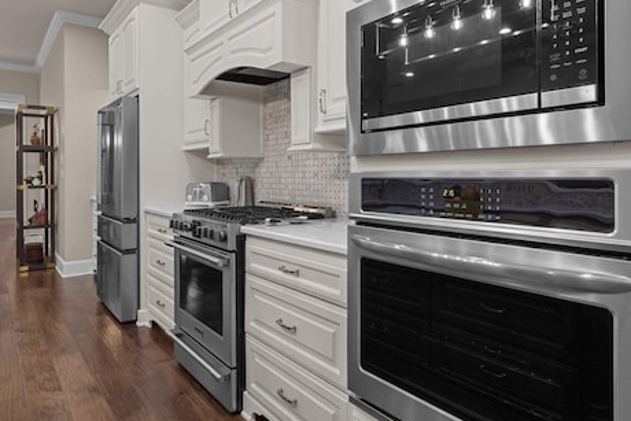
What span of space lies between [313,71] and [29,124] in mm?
6839

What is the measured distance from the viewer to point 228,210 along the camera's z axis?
2.86 metres

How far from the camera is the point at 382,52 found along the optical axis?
1387 millimetres

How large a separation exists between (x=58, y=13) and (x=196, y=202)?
3153 mm

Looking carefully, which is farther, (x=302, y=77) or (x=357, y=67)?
(x=302, y=77)

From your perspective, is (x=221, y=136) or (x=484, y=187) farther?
(x=221, y=136)

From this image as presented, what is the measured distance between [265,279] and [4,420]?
1.39 meters

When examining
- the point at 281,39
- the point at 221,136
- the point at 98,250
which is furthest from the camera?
the point at 98,250

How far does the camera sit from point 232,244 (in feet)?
7.18

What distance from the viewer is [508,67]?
1068 millimetres

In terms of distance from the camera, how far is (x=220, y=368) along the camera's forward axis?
2.29m

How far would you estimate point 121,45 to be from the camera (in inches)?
156

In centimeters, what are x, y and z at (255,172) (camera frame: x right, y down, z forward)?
(-43, -28, 342)

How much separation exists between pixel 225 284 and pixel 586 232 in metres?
1.63

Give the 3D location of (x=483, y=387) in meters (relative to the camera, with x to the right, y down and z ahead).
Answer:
(0.39, 0.41, 1.13)

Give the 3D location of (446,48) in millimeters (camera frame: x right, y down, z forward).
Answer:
(324, -403, 1214)

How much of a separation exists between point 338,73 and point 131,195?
7.14 feet

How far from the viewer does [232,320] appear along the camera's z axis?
7.22 ft

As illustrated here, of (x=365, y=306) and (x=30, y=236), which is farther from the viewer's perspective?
(x=30, y=236)

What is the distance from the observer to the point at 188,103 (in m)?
3.63

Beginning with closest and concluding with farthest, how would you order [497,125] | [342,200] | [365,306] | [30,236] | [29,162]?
1. [497,125]
2. [365,306]
3. [342,200]
4. [30,236]
5. [29,162]

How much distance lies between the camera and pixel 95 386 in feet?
8.25

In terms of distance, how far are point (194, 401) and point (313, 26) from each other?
1898 millimetres
